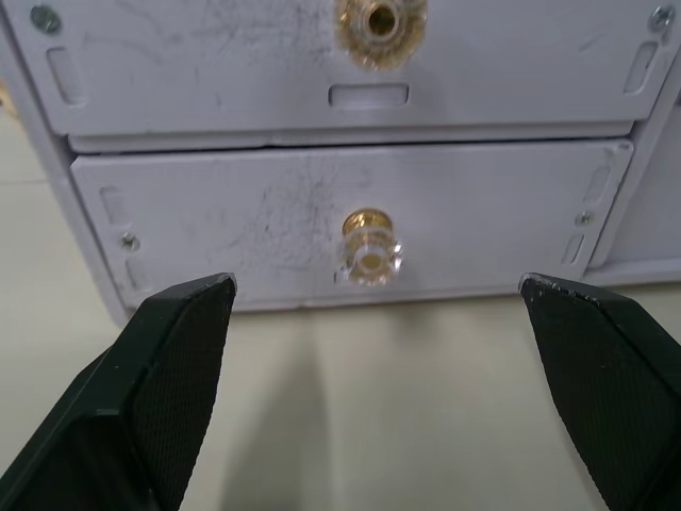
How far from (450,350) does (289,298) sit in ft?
0.177

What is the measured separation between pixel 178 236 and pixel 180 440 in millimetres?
70

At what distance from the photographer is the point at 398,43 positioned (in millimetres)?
97

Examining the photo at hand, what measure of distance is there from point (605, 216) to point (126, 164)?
0.145 meters

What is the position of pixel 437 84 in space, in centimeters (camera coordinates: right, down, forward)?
(2.4, -4.2, 10.4)

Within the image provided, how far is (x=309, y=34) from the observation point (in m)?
0.097

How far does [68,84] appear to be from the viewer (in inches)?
3.93

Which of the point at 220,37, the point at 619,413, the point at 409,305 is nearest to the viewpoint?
the point at 619,413

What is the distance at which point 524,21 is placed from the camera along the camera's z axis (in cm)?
9.8

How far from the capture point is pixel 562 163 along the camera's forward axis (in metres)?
0.119

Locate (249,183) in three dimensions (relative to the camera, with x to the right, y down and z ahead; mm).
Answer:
(-25, -19, 115)

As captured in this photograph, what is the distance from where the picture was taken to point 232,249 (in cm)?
12.7

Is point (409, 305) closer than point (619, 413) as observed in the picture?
No

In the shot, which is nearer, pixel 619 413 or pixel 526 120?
pixel 619 413

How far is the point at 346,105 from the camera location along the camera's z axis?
104 mm

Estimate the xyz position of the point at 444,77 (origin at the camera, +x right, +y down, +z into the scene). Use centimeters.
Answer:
(2.6, -4.4, 10.3)

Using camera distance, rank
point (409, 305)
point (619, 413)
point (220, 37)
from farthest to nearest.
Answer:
point (409, 305) > point (220, 37) > point (619, 413)

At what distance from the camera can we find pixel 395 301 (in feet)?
0.491

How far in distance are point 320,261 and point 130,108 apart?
66 mm

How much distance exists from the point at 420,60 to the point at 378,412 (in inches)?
3.60

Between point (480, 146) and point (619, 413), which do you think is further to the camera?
point (480, 146)

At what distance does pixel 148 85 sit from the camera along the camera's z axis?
0.331 ft

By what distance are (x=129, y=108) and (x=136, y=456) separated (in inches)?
3.26
